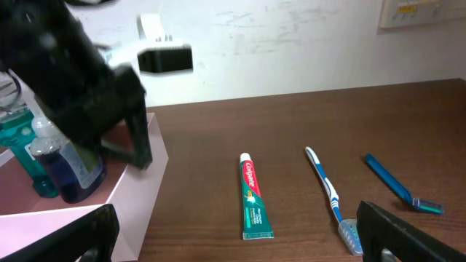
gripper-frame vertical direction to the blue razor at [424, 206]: down
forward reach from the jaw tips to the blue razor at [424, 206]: 13.9 cm
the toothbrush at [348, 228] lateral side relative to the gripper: right
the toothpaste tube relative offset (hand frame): 3.0 cm right, 14.3 cm down and 12.6 cm forward
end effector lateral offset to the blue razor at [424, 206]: 22.3 cm right
